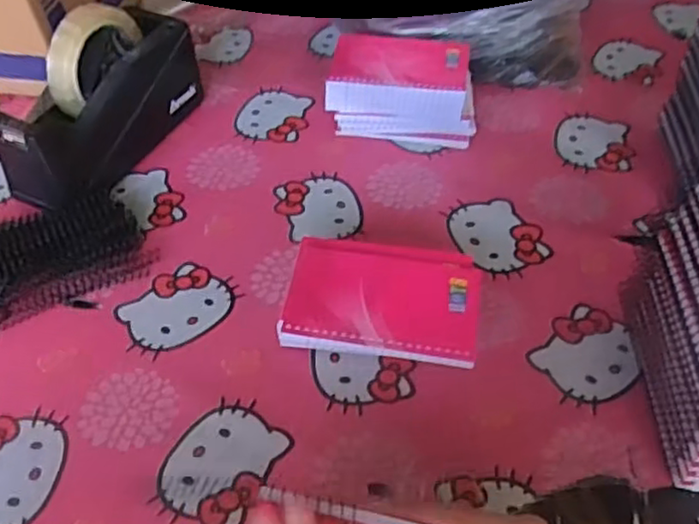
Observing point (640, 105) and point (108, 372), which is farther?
point (640, 105)

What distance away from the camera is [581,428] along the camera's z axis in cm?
46.3

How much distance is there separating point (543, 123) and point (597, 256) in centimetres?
17.7

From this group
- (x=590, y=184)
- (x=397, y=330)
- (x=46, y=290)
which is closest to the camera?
(x=397, y=330)

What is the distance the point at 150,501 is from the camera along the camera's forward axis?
432mm

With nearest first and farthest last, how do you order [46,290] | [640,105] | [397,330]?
[397,330], [46,290], [640,105]

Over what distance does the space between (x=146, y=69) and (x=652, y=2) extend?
62.0 cm

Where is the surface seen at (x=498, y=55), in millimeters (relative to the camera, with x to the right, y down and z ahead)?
(154, -213, 689)

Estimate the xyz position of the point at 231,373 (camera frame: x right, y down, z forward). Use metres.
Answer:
(-0.087, 0.082, 0.492)

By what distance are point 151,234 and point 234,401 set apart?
0.186 m

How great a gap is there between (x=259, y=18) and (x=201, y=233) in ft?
1.153

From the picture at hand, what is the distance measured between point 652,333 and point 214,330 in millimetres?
331

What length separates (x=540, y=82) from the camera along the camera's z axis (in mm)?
706

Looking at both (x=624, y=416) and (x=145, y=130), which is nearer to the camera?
(x=624, y=416)

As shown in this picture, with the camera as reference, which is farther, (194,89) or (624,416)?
(194,89)

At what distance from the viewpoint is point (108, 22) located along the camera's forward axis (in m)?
0.598

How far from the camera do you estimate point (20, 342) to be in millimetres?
514

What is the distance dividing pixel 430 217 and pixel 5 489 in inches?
15.16

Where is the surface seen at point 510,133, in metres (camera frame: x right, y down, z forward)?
(0.160, -0.127, 0.664)

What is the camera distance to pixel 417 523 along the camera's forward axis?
1.133 ft

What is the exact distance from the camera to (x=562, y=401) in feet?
1.566

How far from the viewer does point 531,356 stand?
501mm

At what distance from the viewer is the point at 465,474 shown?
44.1 cm
